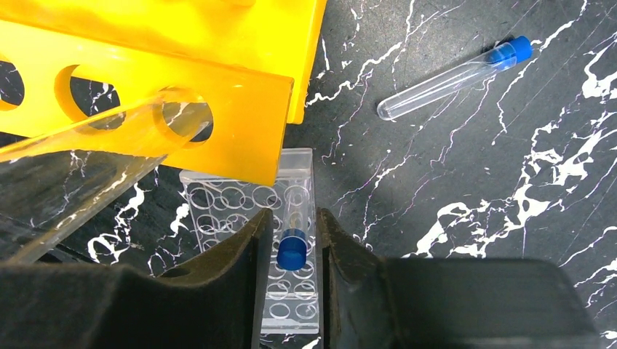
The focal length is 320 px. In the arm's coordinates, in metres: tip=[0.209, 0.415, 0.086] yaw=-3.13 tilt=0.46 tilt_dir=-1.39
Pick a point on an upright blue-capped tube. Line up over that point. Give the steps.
Upright blue-capped tube: at (292, 249)
Spot straight below the gripper: (292, 214)
Offset right in the picture ≈ 0.002 m
Offset up in the picture ≈ -0.006 m
Picture right, in the arm's axes = (cos(yaw), sin(yaw)) = (cos(-3.13), sin(-3.13)) = (-1.000, -0.012)
Picture up, in the arm's axes = (-sin(yaw), cos(yaw)) = (0.012, -1.000)
Move = offset right × picture right + offset up × picture up = 0.002 × (-1.000, -0.012) + (-0.006) × (0.012, -1.000) = (-0.002, 0.006) m
Goal = tip + move = (0.209, 0.415) + (-0.002, 0.006) = (0.207, 0.421) m
Distance to move = √((-0.002)² + 0.006²) = 0.006 m
Lined up to begin with (within 0.02 m)? 0.006 < 0.02, so yes
